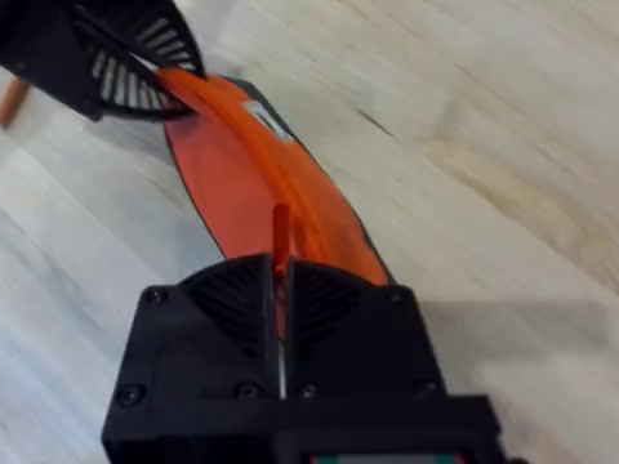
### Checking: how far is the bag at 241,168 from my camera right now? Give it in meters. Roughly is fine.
around 0.26 meters

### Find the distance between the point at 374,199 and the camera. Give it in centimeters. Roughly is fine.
around 33 centimeters

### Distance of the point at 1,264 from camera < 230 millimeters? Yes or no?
no

